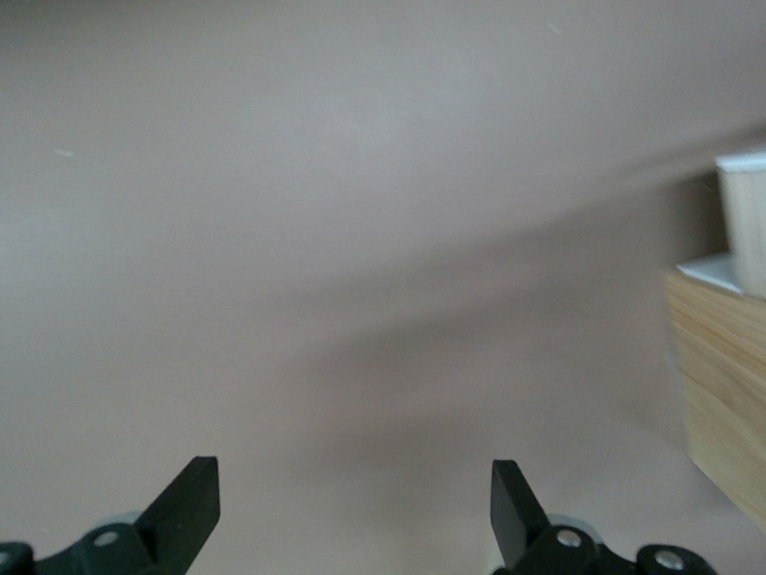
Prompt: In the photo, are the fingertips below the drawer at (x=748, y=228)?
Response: Yes.

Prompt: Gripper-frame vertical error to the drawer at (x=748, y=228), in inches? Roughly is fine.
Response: Move the gripper 4 in up.

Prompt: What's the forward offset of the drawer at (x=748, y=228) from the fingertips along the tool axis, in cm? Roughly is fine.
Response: That'd be 26 cm.

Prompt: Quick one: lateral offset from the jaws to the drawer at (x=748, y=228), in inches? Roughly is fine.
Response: Estimate: 13 in to the right.

